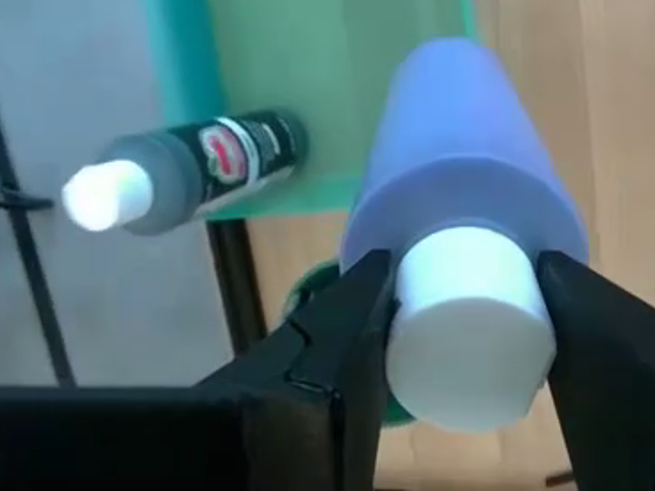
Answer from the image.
[request] Is the width of the ribbed white cap at (472, 329) above 1 cm?
[reply] Yep
[request] How far is the ribbed white cap at (472, 329) from where the picture was taken in cm?
[reply] 8.7
